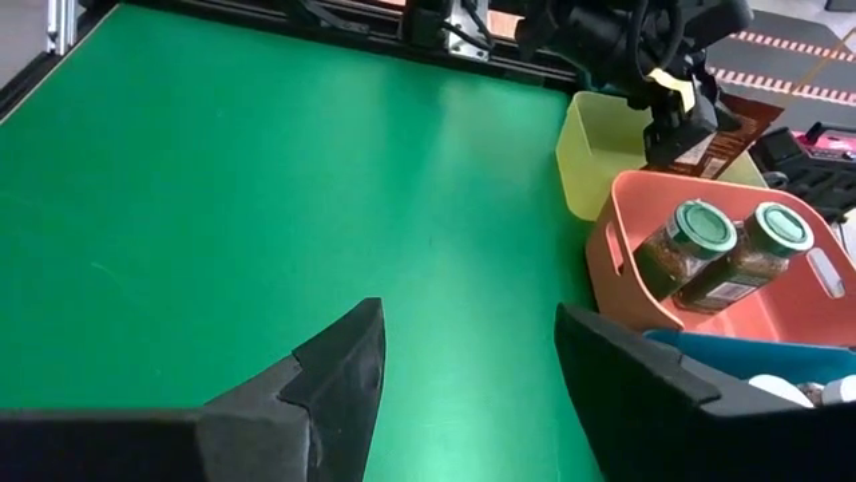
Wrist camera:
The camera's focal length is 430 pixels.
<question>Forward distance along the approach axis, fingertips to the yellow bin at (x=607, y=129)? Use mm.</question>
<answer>399 mm or so.</answer>
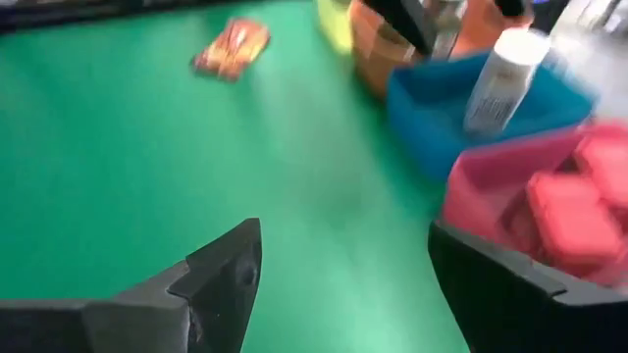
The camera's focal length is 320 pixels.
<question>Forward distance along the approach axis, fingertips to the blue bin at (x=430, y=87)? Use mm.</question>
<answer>298 mm or so.</answer>
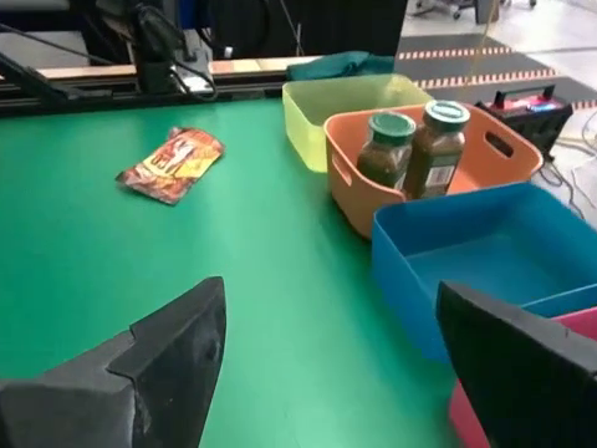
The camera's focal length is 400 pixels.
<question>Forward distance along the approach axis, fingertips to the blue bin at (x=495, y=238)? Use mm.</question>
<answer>297 mm or so.</answer>
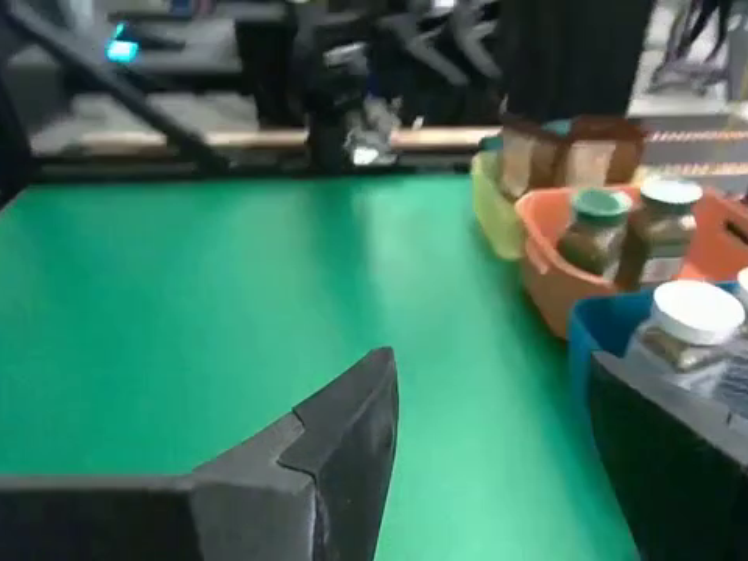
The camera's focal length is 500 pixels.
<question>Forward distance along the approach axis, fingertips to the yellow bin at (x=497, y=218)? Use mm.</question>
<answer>399 mm or so.</answer>
